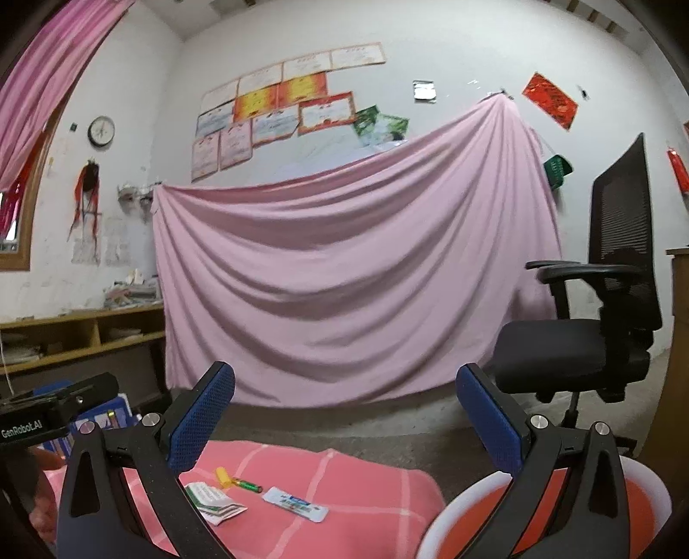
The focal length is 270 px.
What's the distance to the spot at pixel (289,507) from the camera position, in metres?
The z-distance from the camera to the spot at pixel (289,507) is 0.204 metres.
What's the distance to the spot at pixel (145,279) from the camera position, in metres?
The z-distance from the camera to the spot at pixel (145,279) is 1.158 metres.
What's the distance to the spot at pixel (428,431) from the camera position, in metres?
The z-distance from the camera to the spot at pixel (428,431) is 1.008 metres.
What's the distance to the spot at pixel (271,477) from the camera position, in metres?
The z-distance from the camera to the spot at pixel (271,477) is 0.258 metres.
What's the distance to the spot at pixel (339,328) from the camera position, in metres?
The z-distance from the camera to the spot at pixel (339,328) is 0.996 metres.
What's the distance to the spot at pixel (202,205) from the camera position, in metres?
The z-distance from the camera to the spot at pixel (202,205) is 1.090 metres.
